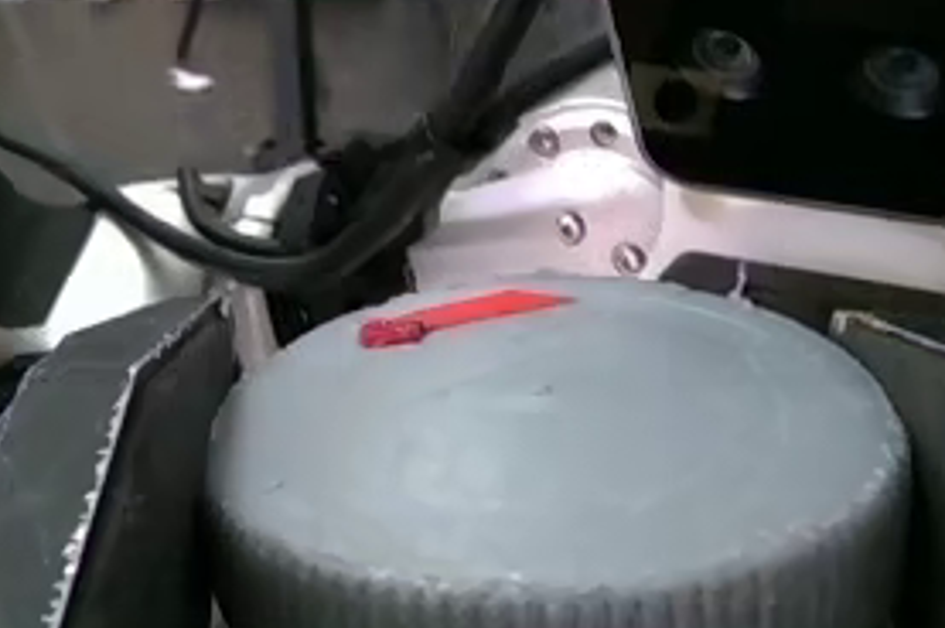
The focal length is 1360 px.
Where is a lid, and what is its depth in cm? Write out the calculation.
Pixel: (612, 503)
Opposite edges: (209, 505), (905, 505)
Span in pixels = 905 - 209 = 696 px
Real span ≈ 4.1 cm
Depth = focal length × real span / span in pixels = 1360 × 4.1 / 696 = 8.0 cm
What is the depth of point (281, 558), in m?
0.08
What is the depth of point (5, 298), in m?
0.29
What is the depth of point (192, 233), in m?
0.27
